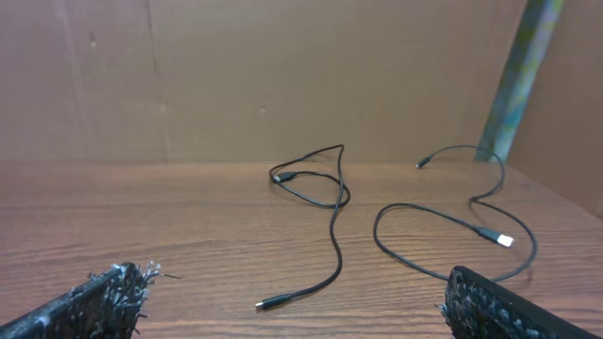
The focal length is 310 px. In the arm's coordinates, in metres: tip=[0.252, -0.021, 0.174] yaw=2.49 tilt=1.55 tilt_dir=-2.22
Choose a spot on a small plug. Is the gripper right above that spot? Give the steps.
Small plug: pixel (491, 234)
Going straight down, the gripper lands: below the picture
Error right in the picture ≈ 0.276 m
Error up in the picture ≈ 0.273 m
Picture right, in the arm's axes = (cos(yaw), sin(yaw)) = (cos(2.49), sin(2.49)) = (-0.795, 0.606)
Picture up, in the arm's axes = (-sin(yaw), cos(yaw)) = (-0.606, -0.795)
Move = error right × picture right + error up × picture up = 0.276 × (-0.795, 0.606) + 0.273 × (-0.606, -0.795) = (-0.385, -0.050) m
New position = tip + move = (0.252, -0.021) + (-0.385, -0.050) = (-0.133, -0.071) m
Distance to move = √((-0.385)² + (-0.050)²) = 0.388 m
Lined up (within 0.02 m)? 0.388 ≥ 0.02, so no
